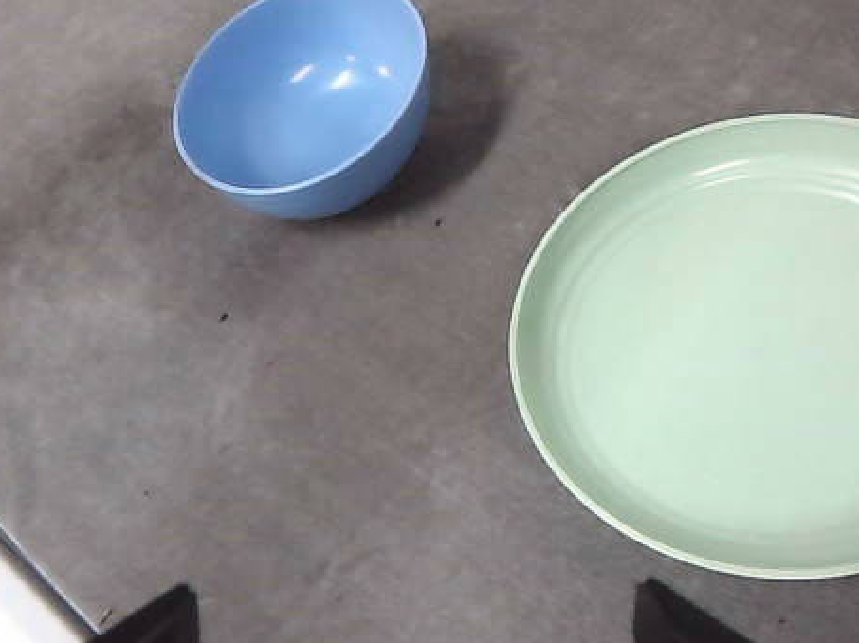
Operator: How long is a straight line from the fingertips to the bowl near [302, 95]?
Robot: Looks like 41.5cm.
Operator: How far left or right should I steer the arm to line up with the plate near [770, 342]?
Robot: Close to 14.4cm right.
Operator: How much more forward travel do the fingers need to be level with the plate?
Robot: Approx. 23.1cm.
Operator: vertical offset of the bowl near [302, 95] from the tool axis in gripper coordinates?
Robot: Shift 6.0cm up.
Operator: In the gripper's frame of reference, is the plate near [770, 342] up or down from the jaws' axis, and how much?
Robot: It's 3.0cm down in the gripper's frame.
